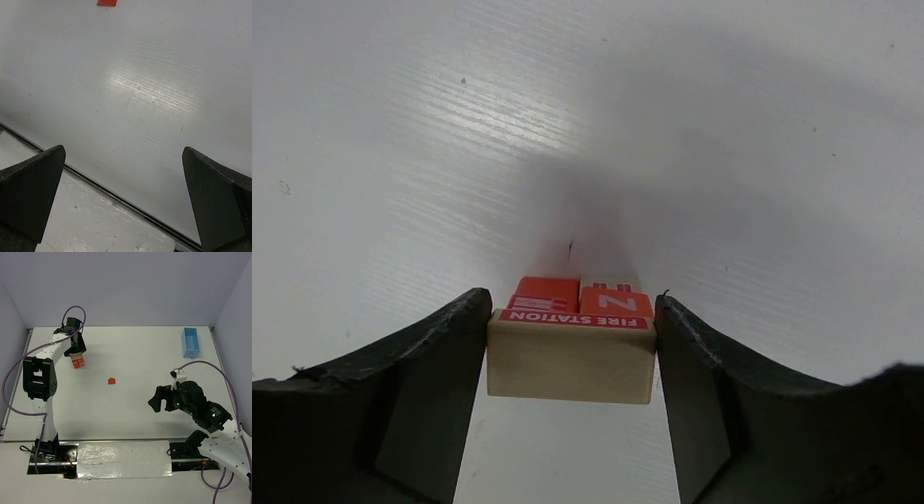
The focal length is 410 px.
the pale tan wooden bar at <571, 365> depth (from camera) - 0.14m
